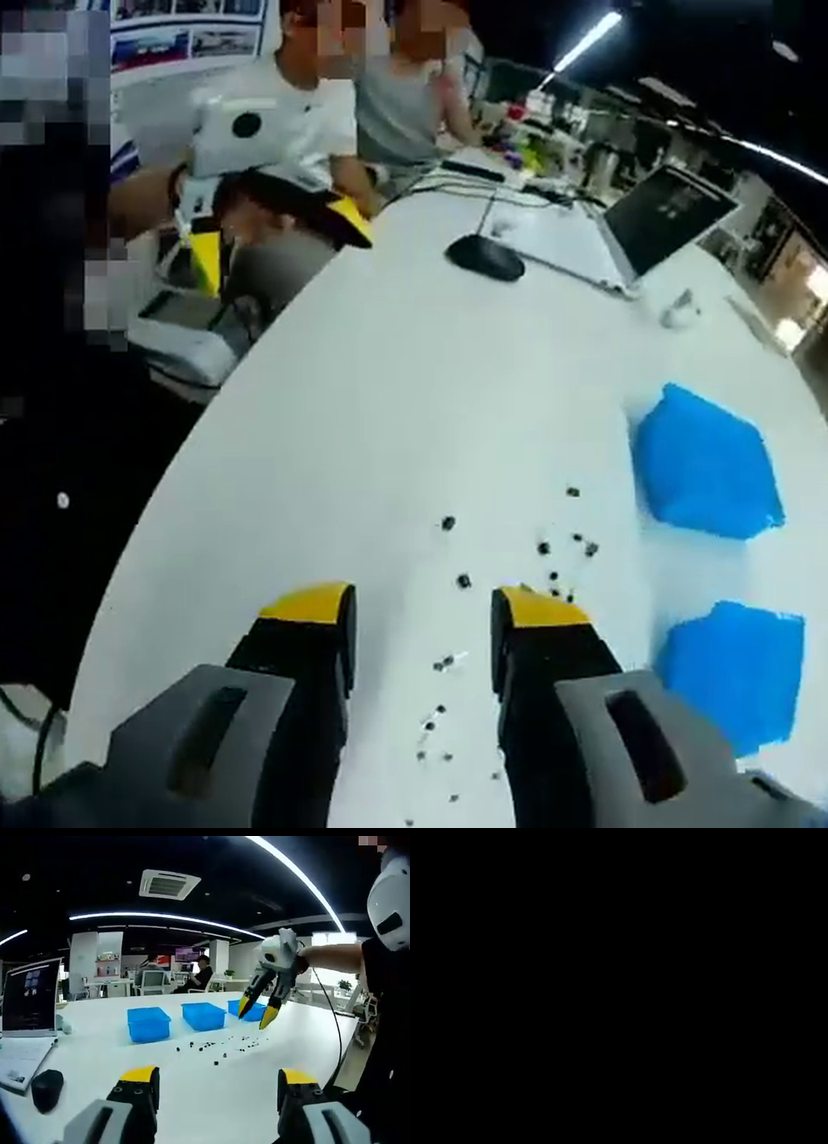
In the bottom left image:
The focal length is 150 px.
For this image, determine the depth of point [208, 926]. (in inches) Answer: about 185.1 inches
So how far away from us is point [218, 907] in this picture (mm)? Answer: about 3319 millimeters
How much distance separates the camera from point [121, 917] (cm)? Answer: about 353.2 centimeters
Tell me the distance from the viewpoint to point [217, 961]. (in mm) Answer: about 5187 millimeters
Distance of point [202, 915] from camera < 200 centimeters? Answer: no
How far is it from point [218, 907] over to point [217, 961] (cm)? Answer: about 213.1 centimeters
